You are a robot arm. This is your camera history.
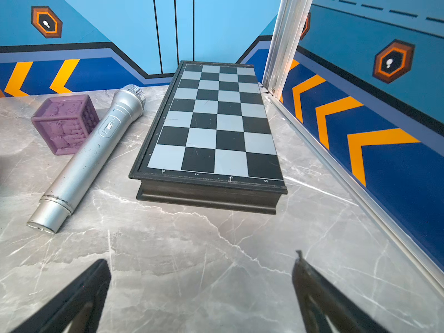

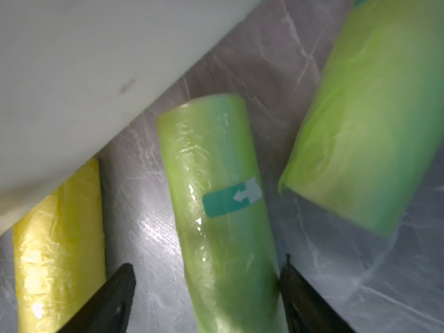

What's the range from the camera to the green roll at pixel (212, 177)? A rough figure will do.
It's roughly 3 inches from the lens.
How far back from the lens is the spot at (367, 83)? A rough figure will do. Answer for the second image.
The camera is 3 inches from the spot at (367, 83).
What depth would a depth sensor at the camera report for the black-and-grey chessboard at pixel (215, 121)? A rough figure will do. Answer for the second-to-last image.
The black-and-grey chessboard at pixel (215, 121) sits about 10 inches away.
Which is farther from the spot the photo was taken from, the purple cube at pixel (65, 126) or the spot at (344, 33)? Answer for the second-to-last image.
The more distant is the spot at (344, 33).
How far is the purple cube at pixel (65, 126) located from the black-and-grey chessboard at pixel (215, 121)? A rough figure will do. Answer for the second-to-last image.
Looks like 8 inches.
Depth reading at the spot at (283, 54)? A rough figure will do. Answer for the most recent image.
Roughly 5 inches.
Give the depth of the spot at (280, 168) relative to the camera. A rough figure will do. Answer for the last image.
5 inches from the camera.
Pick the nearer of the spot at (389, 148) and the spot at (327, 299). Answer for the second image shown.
Looks like the spot at (389, 148).
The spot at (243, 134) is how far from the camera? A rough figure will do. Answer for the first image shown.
10 inches, roughly.
